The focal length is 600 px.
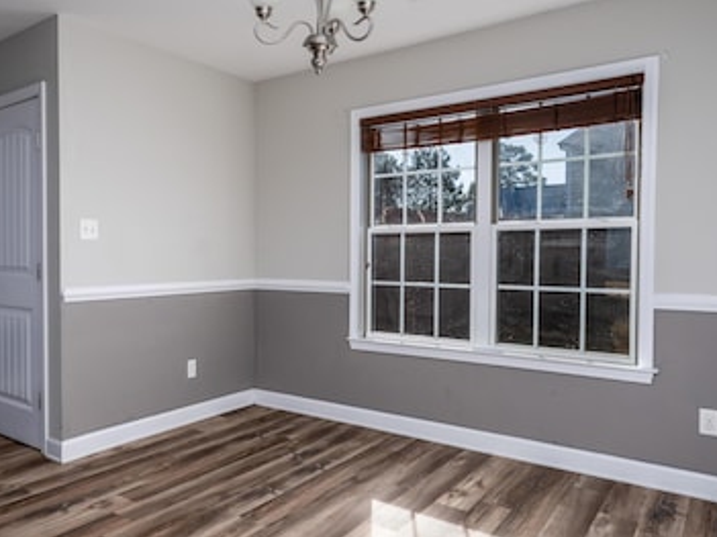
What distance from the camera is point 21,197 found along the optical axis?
11.2 ft

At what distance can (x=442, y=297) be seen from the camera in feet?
13.0

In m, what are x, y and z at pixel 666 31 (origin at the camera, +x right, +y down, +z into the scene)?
(1.48, -1.17, 3.29)

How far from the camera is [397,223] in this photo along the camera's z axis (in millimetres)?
4143

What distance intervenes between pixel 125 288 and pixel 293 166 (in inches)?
62.5

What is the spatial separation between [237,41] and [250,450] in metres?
2.55

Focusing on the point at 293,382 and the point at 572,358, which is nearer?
the point at 572,358

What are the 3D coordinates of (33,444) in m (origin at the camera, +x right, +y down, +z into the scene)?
(-1.97, 1.07, 3.37)

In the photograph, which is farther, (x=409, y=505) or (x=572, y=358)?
(x=572, y=358)

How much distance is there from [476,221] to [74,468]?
275 cm

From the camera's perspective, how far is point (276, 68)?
14.2 feet

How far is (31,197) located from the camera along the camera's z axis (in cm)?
333

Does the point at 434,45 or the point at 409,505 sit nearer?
the point at 409,505

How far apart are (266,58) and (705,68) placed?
2471 mm

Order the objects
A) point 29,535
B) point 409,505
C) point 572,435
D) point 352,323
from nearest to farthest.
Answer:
point 29,535
point 409,505
point 572,435
point 352,323

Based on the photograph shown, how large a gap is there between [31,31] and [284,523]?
3.10m

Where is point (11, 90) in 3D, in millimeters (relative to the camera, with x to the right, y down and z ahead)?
(-2154, -1108, 3420)

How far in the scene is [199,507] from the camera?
2732 mm

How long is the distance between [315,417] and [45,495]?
2016 millimetres

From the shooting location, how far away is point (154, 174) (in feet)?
12.4

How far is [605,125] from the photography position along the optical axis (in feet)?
11.4

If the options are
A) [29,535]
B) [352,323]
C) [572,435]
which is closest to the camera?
[29,535]

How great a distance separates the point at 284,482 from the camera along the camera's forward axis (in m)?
3.10
